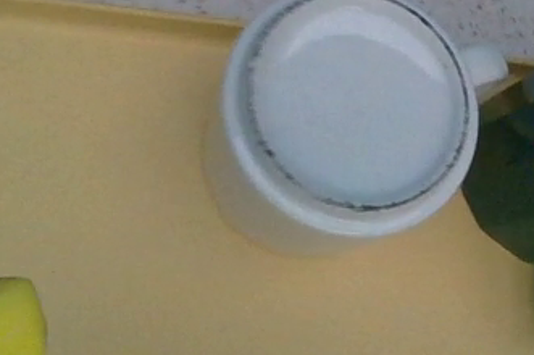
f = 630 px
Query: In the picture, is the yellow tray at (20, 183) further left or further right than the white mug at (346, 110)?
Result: Left
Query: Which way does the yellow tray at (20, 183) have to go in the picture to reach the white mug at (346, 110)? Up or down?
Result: Up
